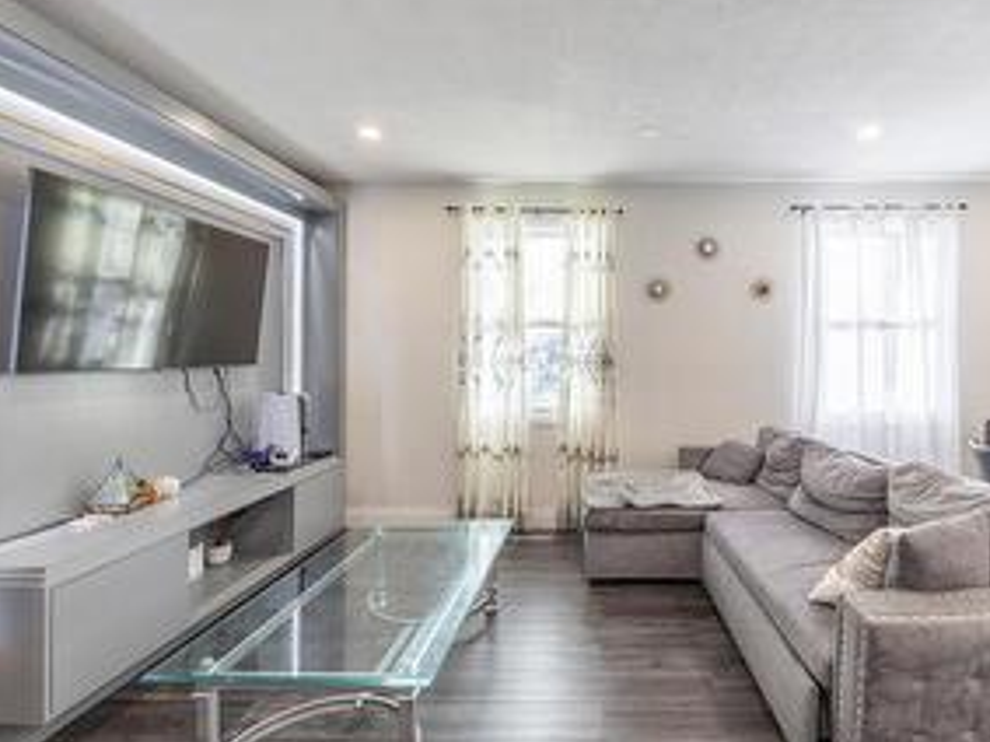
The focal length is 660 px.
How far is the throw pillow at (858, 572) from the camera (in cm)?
204.1
